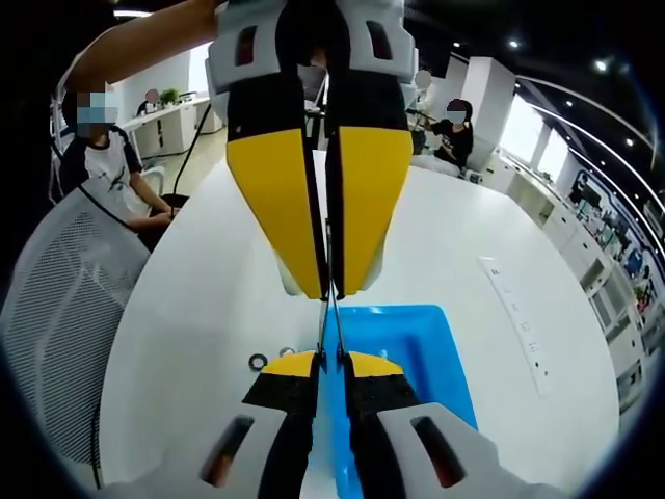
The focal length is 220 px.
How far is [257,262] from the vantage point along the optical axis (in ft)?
0.91

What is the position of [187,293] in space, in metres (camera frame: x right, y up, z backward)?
(-0.180, -0.048, -0.222)

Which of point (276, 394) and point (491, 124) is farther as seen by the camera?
point (491, 124)

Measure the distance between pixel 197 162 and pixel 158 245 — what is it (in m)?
2.62

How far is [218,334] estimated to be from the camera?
0.648 ft

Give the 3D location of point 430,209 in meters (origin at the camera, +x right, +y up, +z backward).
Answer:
(0.221, 0.103, -0.469)

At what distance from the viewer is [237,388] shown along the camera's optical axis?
162mm

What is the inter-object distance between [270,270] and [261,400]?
0.725 feet

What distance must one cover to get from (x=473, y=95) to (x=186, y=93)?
5177 millimetres

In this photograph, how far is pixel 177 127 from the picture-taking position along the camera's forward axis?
82.83 inches

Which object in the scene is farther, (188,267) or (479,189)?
(479,189)

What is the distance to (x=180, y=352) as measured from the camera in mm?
169

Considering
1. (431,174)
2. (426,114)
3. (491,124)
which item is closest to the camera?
(431,174)

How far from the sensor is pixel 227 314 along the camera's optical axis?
0.22 metres

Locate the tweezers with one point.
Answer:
(339, 333)

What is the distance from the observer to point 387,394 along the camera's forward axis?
65mm

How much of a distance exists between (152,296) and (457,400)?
356mm

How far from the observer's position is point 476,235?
43.1cm
